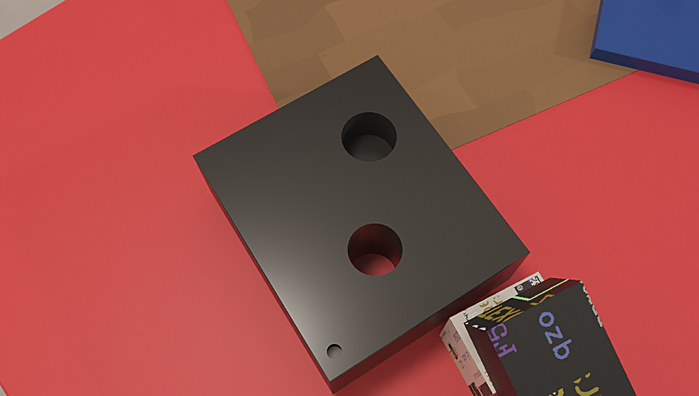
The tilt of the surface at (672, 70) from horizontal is 88 deg.
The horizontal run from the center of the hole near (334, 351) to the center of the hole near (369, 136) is 12.5 cm.
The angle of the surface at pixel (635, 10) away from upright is 90 deg.
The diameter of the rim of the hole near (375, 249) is 3.0 cm.
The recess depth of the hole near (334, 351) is 0.7 cm.
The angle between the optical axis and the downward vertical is 22 deg.
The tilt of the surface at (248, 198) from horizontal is 0 deg.
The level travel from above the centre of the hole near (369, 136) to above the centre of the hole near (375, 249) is 6.9 cm.
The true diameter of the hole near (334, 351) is 0.8 cm.
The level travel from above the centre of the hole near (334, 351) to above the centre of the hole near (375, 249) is 5.9 cm.
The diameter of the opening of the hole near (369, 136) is 3.2 cm.
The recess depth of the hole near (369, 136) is 2.9 cm.
